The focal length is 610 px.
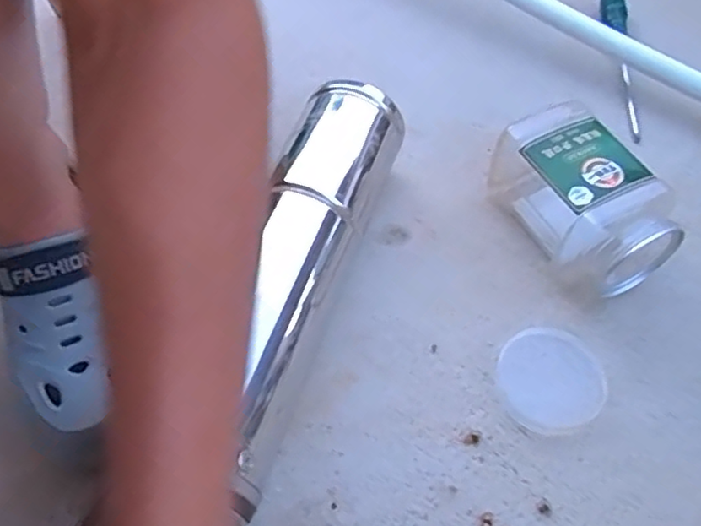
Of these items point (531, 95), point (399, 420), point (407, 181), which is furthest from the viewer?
point (531, 95)

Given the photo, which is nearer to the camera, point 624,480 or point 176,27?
point 176,27

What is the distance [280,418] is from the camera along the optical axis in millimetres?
448

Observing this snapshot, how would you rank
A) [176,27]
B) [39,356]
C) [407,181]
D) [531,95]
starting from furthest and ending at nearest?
[531,95]
[407,181]
[39,356]
[176,27]

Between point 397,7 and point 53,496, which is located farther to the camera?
point 397,7

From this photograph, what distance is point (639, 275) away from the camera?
489mm

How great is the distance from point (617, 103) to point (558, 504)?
42.7cm

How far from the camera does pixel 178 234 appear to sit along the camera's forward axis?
0.236 m

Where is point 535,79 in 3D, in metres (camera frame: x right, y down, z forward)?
(0.214, -0.212, 0.703)

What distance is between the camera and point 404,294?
0.518m

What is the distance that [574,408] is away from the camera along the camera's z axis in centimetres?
45.9

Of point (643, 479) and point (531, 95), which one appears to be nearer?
point (643, 479)

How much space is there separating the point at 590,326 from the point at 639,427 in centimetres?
8.6

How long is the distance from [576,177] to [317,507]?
31.3cm

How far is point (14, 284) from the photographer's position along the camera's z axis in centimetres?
40.3

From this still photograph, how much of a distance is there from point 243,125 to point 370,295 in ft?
0.973

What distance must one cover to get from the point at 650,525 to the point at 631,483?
2.9cm

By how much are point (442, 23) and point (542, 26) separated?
127 mm

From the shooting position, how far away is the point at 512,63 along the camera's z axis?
712 millimetres

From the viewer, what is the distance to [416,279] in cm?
52.6

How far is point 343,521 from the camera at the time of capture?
413mm

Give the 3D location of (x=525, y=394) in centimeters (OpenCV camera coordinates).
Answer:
(13.4, 10.0, 46.4)

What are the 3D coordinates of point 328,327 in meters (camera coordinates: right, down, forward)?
(-0.017, 0.051, 0.491)
